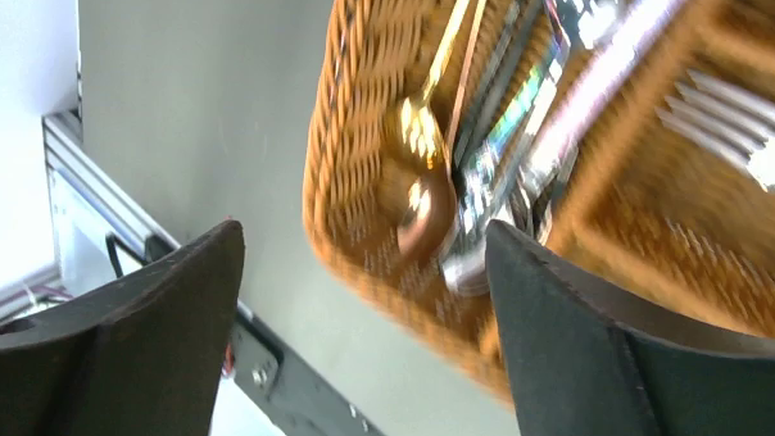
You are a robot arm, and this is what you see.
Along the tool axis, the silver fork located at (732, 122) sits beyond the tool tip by 0.057 m.
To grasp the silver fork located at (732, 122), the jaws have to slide right.
